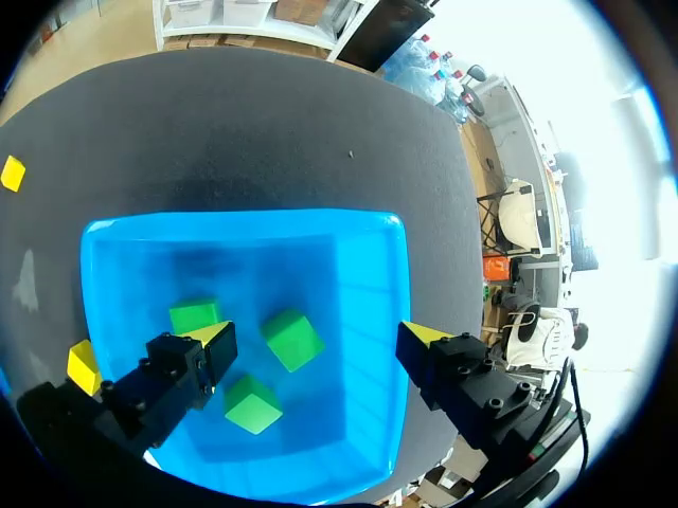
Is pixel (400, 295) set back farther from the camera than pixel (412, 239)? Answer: No.
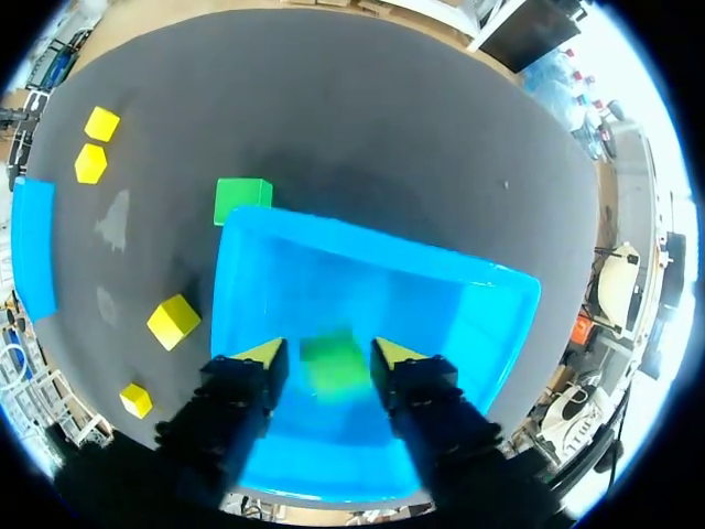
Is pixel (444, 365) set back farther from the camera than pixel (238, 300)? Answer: No.
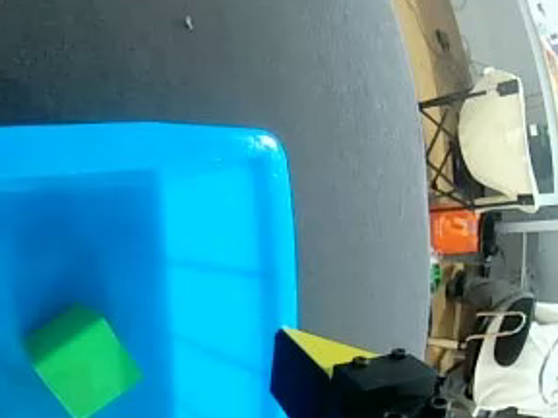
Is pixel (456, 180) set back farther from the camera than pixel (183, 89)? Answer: Yes.
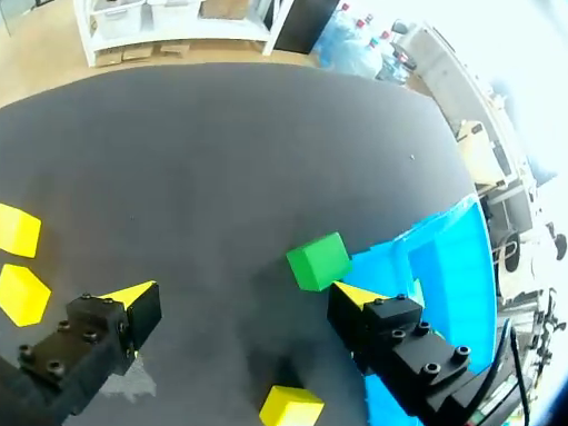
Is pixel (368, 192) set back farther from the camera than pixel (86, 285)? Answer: Yes.
